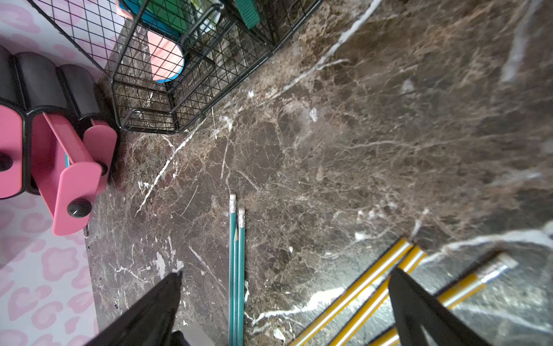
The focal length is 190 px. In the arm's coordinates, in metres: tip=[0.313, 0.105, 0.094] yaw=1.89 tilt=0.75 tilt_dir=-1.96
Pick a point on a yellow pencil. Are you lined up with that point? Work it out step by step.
Yellow pencil: pixel (396, 253)
Going straight down, the gripper lands at: (337, 238)
Gap right in the image ≈ 0.043 m
Gap up in the image ≈ -0.001 m
Image right, in the arm's axes = (cos(yaw), sin(yaw)) = (cos(1.89), sin(1.89)) = (-0.314, 0.949)
Image up, in the arm's axes = (-sin(yaw), cos(yaw)) = (-0.949, -0.314)
Move = gap right × image right + gap up × image up = 0.043 × (-0.314, 0.949) + (-0.001) × (-0.949, -0.314) = (-0.013, 0.041) m
Target = tip + move = (0.313, 0.105) + (-0.013, 0.041) = (0.300, 0.146) m
Distance to move = √((-0.013)² + 0.041²) = 0.043 m
Lined up (within 0.02 m)? 0.043 ≥ 0.02, so no
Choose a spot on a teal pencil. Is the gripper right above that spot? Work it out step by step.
Teal pencil: pixel (233, 196)
Going straight down, the gripper lands at: (337, 238)
Gap right in the image ≈ -0.117 m
Gap up in the image ≈ 0.026 m
Image right, in the arm's axes = (cos(yaw), sin(yaw)) = (cos(1.89), sin(1.89)) = (-0.314, 0.949)
Image up, in the arm's axes = (-sin(yaw), cos(yaw)) = (-0.949, -0.314)
Move = gap right × image right + gap up × image up = -0.117 × (-0.314, 0.949) + 0.026 × (-0.949, -0.314) = (0.012, -0.119) m
Target = tip + move = (0.313, 0.105) + (0.012, -0.119) = (0.325, -0.014) m
Distance to move = √(0.012² + (-0.119)²) = 0.120 m
Lined up (within 0.02 m)? 0.120 ≥ 0.02, so no
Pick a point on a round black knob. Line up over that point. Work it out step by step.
Round black knob: pixel (79, 208)
Going straight down, the gripper lands at: (337, 238)
Gap right in the image ≈ -0.406 m
Gap up in the image ≈ -0.006 m (measured in the arm's xy plane; from this camera angle, the point appears above the landing spot)
Image right, in the arm's axes = (cos(yaw), sin(yaw)) = (cos(1.89), sin(1.89)) = (-0.314, 0.949)
Image up, in the arm's axes = (-sin(yaw), cos(yaw)) = (-0.949, -0.314)
Move = gap right × image right + gap up × image up = -0.406 × (-0.314, 0.949) + (-0.006) × (-0.949, -0.314) = (0.133, -0.383) m
Target = tip + move = (0.313, 0.105) + (0.133, -0.383) = (0.446, -0.278) m
Distance to move = √(0.133² + (-0.383)²) = 0.405 m
Lined up before the move (within 0.02 m)? 0.405 ≥ 0.02, so no
